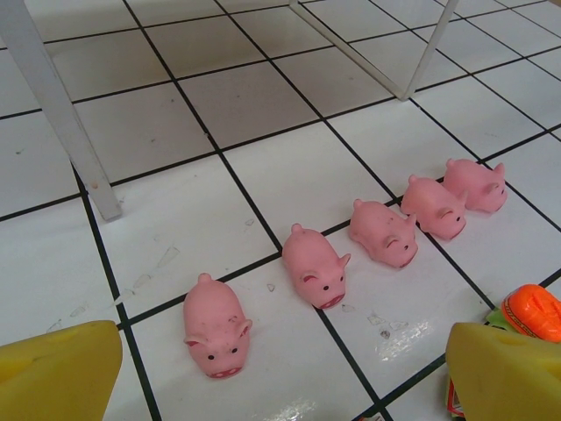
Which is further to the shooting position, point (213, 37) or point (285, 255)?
point (213, 37)

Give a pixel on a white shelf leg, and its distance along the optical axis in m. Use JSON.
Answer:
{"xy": [62, 115], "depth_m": 0.159}

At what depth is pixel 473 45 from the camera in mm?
422

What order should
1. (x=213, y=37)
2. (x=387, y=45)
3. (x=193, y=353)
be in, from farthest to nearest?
(x=387, y=45) → (x=213, y=37) → (x=193, y=353)

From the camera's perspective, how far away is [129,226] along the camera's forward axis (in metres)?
0.224

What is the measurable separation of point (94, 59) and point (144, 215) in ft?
0.635

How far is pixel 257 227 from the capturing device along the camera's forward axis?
0.768ft

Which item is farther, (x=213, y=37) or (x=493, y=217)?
(x=213, y=37)

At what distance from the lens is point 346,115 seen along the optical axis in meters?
0.314

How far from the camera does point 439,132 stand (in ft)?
1.030

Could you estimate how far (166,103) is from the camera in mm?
298

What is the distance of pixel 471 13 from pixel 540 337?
0.471 metres

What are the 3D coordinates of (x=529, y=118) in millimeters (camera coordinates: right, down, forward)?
(253, -94, 345)

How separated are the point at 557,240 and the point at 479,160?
8.6 centimetres

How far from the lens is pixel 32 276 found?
19.8cm

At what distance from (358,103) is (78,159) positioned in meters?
0.244

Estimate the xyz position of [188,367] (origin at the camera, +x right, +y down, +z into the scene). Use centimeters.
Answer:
(-4.7, 8.1, 17.9)

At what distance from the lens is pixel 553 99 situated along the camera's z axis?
0.368 meters
